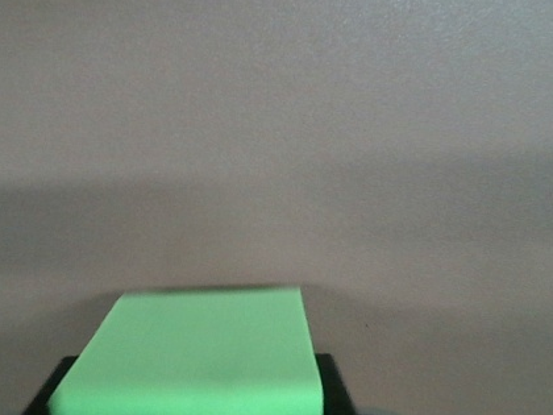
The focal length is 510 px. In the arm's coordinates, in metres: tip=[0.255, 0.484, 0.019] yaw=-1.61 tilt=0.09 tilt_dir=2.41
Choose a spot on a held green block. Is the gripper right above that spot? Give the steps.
Held green block: pixel (183, 374)
Where the gripper would land: (198, 372)
Error right in the image ≈ 0.002 m
Error up in the image ≈ 0.023 m
Image right, in the arm's axes = (cos(yaw), sin(yaw)) = (cos(-1.61), sin(-1.61)) = (-0.039, -0.999)
Image up, in the arm's axes = (-sin(yaw), cos(yaw)) = (0.999, -0.039)
Move = error right · image right + error up · image up = 0.002 · (-0.039, -0.999) + 0.023 · (0.999, -0.039) = (0.023, -0.003) m
Goal = tip + move = (0.255, 0.484) + (0.023, -0.003) = (0.278, 0.481) m
Distance to move = √(0.023² + (-0.003)²) = 0.023 m
Lined up (within 0.02 m)? 0.023 ≥ 0.02, so no
